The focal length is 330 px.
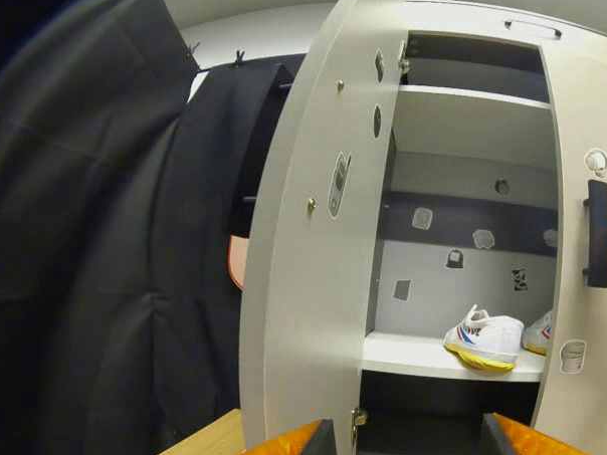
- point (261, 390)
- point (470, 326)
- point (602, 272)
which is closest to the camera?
point (261, 390)

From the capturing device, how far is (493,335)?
286mm

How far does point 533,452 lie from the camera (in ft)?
0.222

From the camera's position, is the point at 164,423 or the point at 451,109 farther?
the point at 164,423

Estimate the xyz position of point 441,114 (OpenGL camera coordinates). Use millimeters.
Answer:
(216, 228, -483)

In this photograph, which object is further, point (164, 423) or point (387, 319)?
point (164, 423)

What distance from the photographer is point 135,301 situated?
2.740 feet

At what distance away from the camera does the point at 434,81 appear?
0.593 metres

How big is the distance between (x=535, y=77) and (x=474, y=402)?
78.0 centimetres

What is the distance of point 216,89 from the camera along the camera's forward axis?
1.055 meters

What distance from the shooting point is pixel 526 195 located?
0.547 m

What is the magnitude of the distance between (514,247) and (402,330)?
304 millimetres

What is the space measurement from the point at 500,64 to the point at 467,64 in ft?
0.215

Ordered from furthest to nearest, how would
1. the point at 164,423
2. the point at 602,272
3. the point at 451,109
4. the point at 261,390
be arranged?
the point at 164,423
the point at 451,109
the point at 602,272
the point at 261,390

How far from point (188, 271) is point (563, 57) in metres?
1.069

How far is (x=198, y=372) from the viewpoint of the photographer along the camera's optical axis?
0.893 m

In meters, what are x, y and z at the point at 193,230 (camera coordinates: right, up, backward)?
(-0.341, 0.000, -0.954)

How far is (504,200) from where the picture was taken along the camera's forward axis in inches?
22.13

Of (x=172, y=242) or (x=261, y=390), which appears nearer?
(x=261, y=390)

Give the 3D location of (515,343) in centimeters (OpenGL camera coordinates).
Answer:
(22.9, -14.4, -27.7)

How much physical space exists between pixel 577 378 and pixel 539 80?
0.618 metres

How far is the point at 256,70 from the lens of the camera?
3.523 feet

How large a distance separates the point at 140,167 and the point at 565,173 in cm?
102.6
